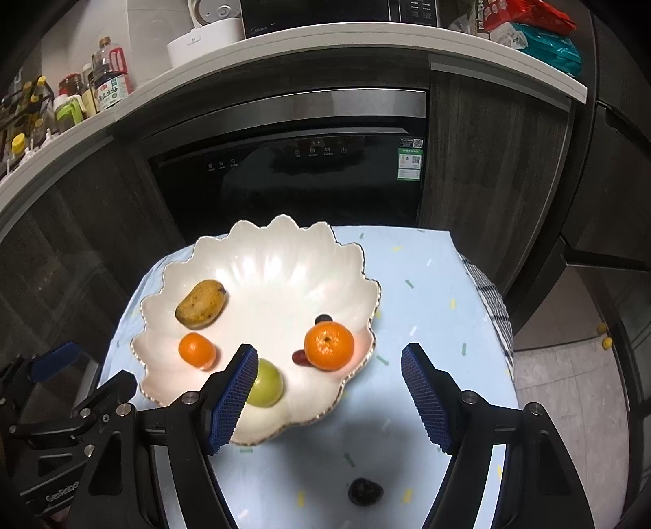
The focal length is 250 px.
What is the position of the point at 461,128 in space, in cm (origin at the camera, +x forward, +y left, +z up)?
(33.4, -23.0, 26.0)

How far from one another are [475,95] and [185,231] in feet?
2.339

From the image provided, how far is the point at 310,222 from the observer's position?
534mm

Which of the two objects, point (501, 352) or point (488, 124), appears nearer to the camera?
point (501, 352)

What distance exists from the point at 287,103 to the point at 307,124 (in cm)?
5.3

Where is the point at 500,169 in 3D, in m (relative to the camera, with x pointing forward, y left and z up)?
(0.371, -0.334, 0.213)

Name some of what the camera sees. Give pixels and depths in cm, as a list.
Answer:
- dark oven door (292, 178): 45.7 cm
- dark fruit (364, 491): 15.0 cm

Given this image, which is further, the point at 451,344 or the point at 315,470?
the point at 451,344

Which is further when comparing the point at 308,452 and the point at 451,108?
the point at 451,108

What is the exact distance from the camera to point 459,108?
30.7 centimetres

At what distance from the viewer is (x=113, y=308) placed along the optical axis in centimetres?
39.8

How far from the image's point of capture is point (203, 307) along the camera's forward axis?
0.922 ft

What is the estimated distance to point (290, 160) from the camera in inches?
16.81

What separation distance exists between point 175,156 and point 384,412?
583 millimetres

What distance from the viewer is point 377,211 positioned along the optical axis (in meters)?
0.494

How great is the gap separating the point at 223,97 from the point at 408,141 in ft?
1.095

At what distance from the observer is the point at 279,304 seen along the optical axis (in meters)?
0.315

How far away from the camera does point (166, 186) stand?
1.553 ft
